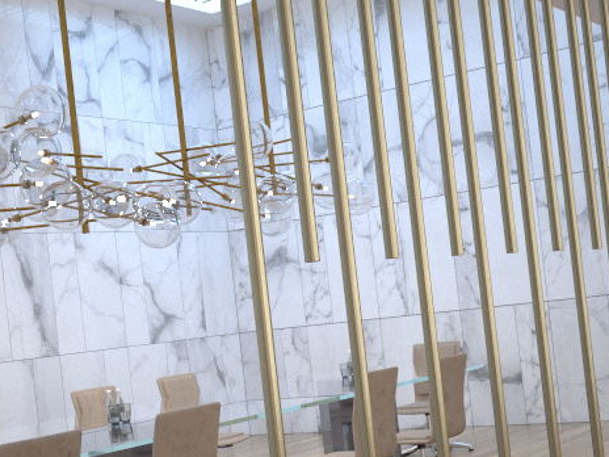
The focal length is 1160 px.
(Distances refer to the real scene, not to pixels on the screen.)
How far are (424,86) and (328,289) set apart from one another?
8.38 ft

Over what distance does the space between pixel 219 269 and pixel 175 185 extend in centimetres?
684

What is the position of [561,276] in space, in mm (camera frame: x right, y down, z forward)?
(2600, 490, 11856)

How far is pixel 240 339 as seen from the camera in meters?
14.1

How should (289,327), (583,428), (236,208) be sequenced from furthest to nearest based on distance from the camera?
(289,327), (583,428), (236,208)

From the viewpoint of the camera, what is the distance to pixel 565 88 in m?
11.8

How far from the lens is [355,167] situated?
9323 millimetres

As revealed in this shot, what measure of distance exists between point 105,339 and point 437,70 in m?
10.5

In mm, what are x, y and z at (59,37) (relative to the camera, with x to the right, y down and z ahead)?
(-2575, -2002, 12317)

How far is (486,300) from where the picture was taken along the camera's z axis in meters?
2.21

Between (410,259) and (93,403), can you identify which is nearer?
(93,403)

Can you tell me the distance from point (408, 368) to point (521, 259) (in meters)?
2.73

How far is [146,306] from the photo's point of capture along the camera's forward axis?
12.8 m

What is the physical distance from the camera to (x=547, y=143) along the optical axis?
2.54m

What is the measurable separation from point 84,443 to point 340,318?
7371 millimetres

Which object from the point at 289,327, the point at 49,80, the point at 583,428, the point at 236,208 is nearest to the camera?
the point at 236,208

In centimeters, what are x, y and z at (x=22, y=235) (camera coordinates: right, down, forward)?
(-279, 7, 1149)

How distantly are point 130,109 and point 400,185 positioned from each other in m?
3.13

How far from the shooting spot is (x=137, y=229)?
685 cm

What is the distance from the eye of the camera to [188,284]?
13.5m

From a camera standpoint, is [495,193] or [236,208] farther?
[495,193]

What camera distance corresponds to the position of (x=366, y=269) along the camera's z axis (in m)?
13.1

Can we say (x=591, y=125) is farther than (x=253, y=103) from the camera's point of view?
No
